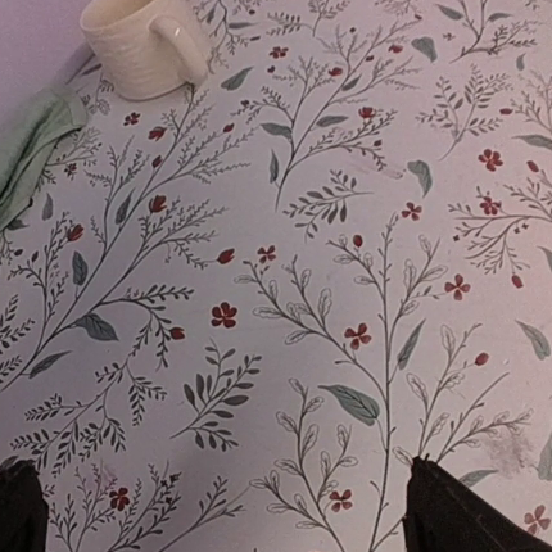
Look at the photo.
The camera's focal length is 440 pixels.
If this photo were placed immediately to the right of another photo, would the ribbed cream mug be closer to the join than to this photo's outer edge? Yes.
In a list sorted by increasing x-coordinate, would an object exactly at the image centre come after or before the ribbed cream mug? After.
